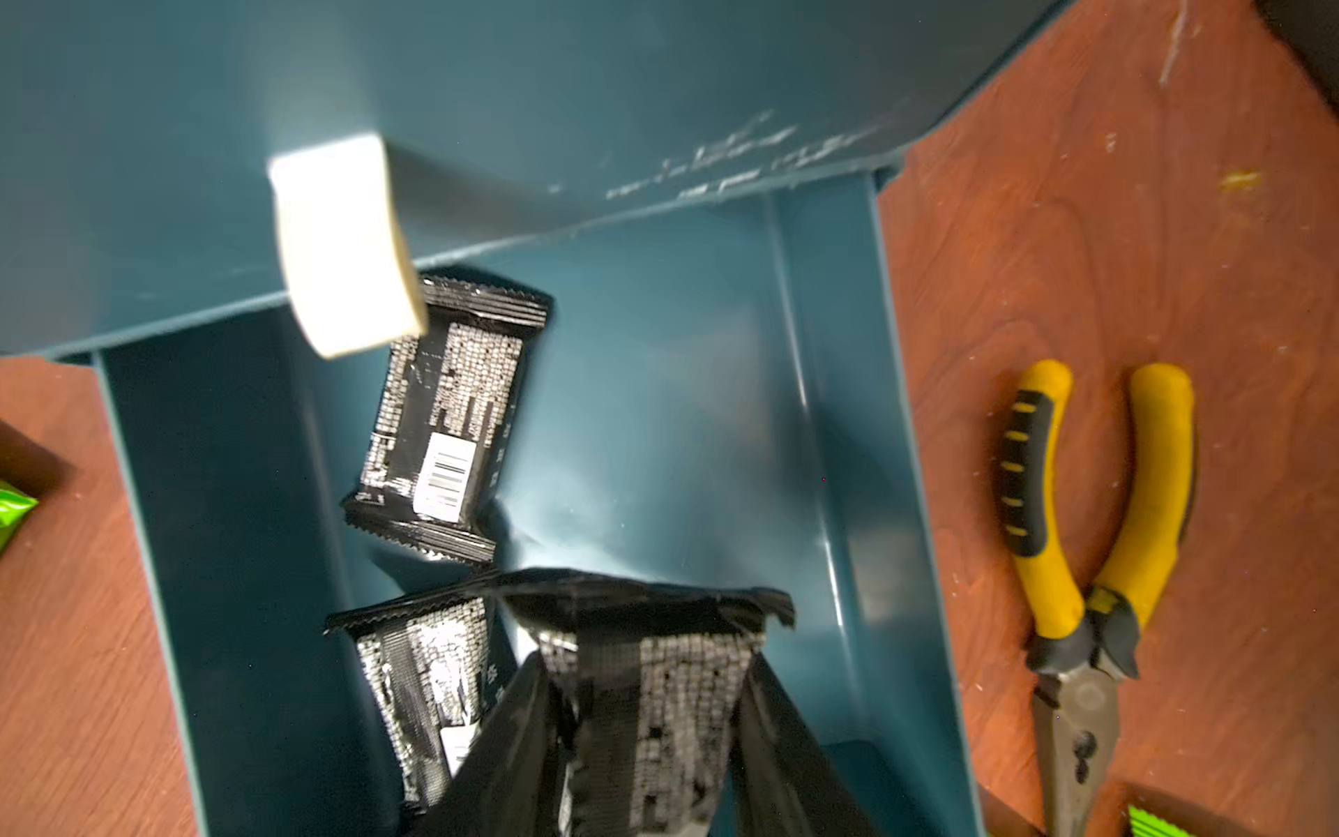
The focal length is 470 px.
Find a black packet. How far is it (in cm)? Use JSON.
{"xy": [420, 495], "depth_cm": 15.7}
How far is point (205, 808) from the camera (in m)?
0.12
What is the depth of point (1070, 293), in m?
0.16
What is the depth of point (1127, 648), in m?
0.15
